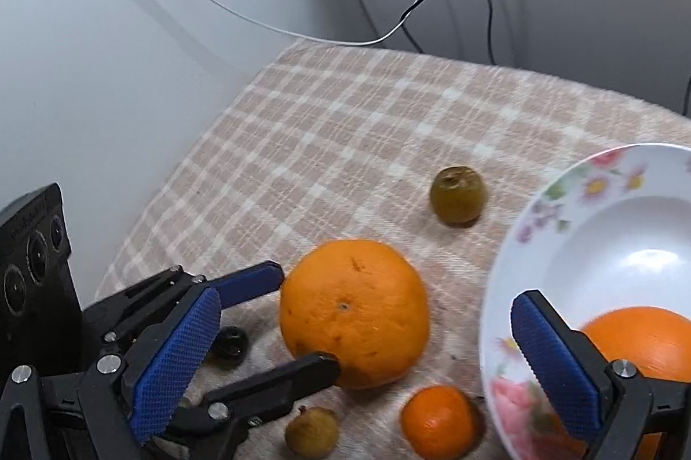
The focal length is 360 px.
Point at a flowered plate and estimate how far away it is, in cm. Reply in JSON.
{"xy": [657, 224], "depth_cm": 13.8}
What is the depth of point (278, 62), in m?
0.41
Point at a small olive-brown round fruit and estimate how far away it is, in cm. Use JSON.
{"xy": [457, 191], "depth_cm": 18.7}
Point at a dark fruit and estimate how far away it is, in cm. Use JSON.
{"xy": [232, 342], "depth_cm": 20.0}
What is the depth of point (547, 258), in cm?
15.1
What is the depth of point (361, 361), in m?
0.14
